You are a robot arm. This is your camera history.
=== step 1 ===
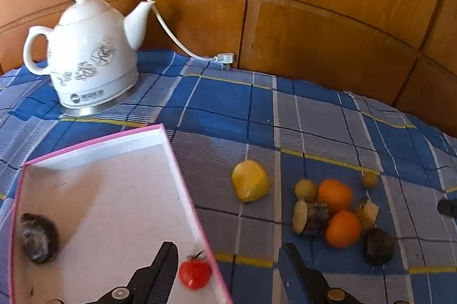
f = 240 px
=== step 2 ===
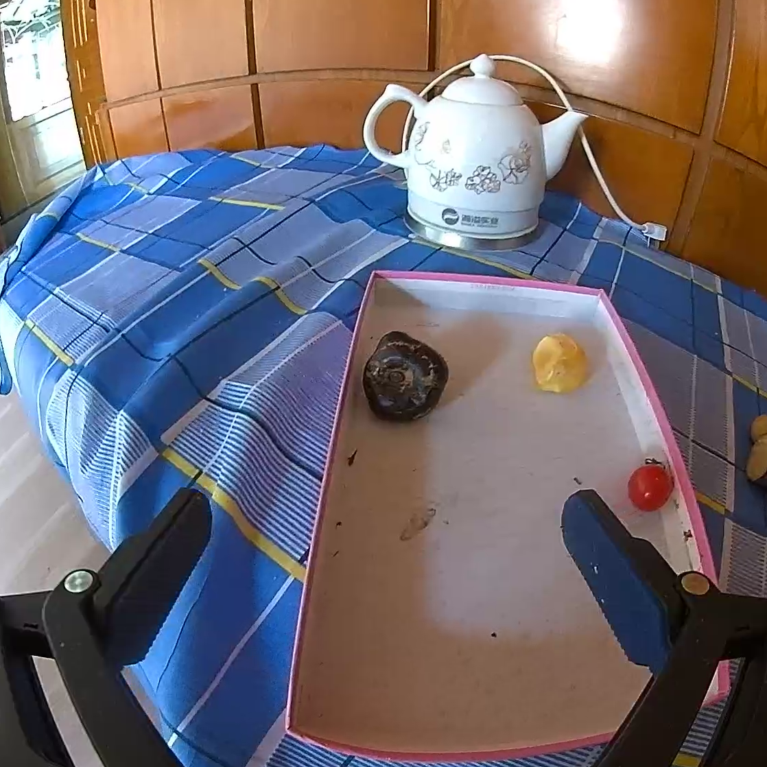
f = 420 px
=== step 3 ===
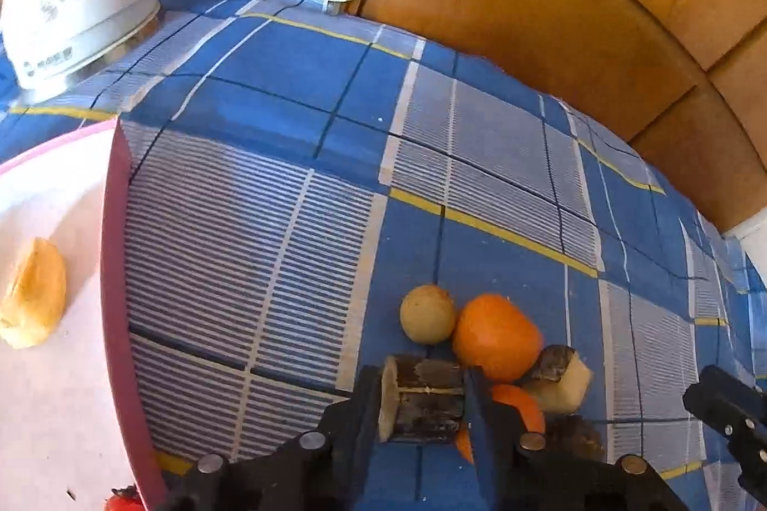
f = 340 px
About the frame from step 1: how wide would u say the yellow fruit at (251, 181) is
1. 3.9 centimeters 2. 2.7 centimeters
1
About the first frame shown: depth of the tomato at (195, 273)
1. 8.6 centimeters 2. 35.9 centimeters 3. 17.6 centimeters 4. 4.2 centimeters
3
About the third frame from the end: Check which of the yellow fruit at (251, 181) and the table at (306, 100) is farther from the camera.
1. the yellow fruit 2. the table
2
